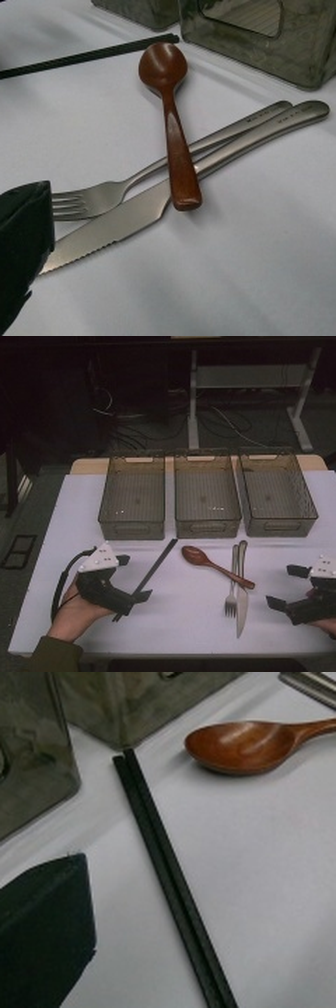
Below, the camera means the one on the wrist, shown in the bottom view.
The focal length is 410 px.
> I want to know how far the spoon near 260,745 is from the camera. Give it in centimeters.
Approx. 22.5cm.
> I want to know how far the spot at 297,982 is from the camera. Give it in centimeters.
Approx. 15.8cm.
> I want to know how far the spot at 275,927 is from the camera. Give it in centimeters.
Approx. 17.4cm.
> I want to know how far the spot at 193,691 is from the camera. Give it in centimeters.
Approx. 26.5cm.
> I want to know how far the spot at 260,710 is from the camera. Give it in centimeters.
Approx. 27.3cm.
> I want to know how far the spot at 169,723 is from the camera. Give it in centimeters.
Approx. 26.6cm.
